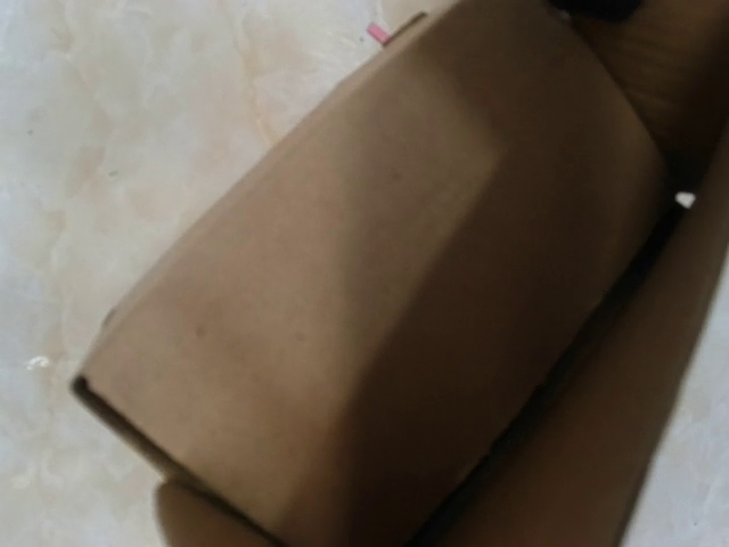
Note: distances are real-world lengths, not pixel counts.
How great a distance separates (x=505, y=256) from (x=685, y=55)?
48mm

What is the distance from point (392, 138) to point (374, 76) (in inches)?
0.41

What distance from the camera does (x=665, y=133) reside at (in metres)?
0.107

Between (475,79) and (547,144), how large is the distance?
0.059ft

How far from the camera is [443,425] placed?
3.82 inches

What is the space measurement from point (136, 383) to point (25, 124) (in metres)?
0.123

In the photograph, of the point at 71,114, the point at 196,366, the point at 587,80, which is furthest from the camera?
the point at 71,114

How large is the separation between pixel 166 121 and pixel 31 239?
5.6cm

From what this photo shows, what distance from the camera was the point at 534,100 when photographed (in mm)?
100

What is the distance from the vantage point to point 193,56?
0.575ft

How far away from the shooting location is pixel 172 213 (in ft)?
0.581

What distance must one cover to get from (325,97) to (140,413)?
0.137m

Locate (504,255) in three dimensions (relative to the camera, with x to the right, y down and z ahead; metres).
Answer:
(0.025, -0.003, 0.099)

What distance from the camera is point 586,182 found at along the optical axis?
10.4 centimetres

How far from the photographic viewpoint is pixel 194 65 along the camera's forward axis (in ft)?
0.576

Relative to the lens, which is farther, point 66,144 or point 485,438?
point 66,144

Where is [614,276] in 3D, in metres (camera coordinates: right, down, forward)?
(0.050, 0.000, 0.108)

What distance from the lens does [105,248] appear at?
17.1 centimetres

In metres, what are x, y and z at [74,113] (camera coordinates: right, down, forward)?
(-0.088, -0.049, 0.165)

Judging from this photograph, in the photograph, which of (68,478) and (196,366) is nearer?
(196,366)

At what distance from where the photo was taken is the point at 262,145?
185 mm

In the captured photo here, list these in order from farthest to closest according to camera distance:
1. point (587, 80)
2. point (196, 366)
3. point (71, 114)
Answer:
point (71, 114), point (587, 80), point (196, 366)

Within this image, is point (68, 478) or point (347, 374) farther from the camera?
point (68, 478)
